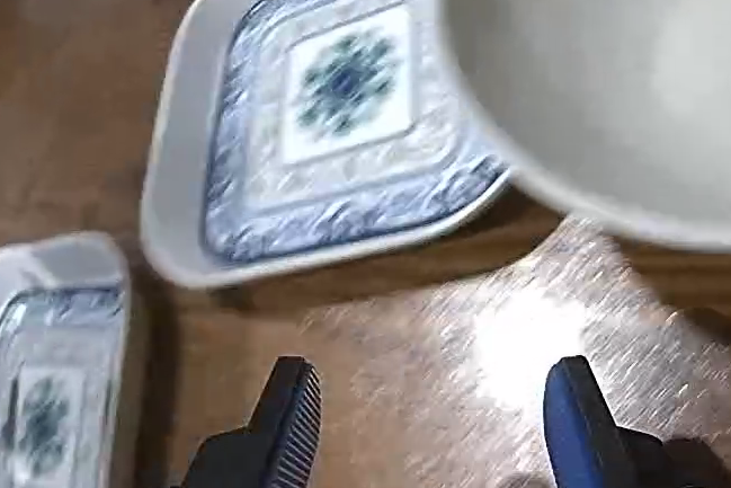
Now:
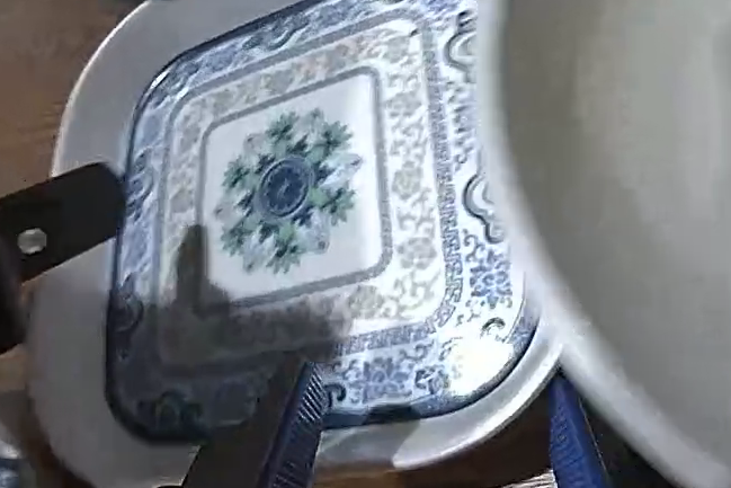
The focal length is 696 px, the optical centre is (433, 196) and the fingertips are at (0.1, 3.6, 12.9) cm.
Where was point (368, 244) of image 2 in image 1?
[403, 116]
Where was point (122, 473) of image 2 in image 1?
[208, 281]
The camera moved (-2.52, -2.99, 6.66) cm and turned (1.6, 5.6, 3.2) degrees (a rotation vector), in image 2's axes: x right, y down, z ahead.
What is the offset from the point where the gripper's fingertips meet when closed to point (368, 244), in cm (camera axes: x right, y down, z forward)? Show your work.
Match in image 1: (403, 116)
Lens distortion: small
With the camera's turn undone = (403, 116) rotated by (-1.6, -5.6, -3.2) degrees = (331, 139)
Disparity in y = 139 - 244 = -105 px
Pixels from centre = 139 - 196 = -57 px
Depth = (focal length * move down - pixels from centre * move ahead) / disparity = (696 * (-2.99) - (-57) * 6.66) / (-105) = (-2081.04 - (-379.62)) / (-105) = -1701.42 / (-105) = 16.2 cm
Right of the camera = (x - centre x) * depth / focal length = (368 - 433) * 16.2 / 696 = -1.5 cm
Down from the camera = (y - centre y) * depth / focal length = (244 - 196) * 16.2 / 696 = 1.1 cm
Offset = (right, down, depth) - fingertips = (-1.5, 1.1, 16.2) - (0.1, 3.6, 12.9) = (-1.6, -2.5, 3.3) cm
Would the fingertips close on that exact spot? no
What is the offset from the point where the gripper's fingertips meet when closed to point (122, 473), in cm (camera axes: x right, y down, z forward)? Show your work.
Match in image 1: (208, 281)
Lens distortion: too large to triangulate
Depth ≈ 14.9 cm
Right of the camera ≈ -7.7 cm
Down from the camera ≈ 6.8 cm
Offset = (right, down, depth) - fingertips = (-7.7, 6.8, 14.9) - (0.1, 3.6, 12.9) = (-7.8, 3.2, 2.0) cm
Would the fingertips close on that exact spot? no
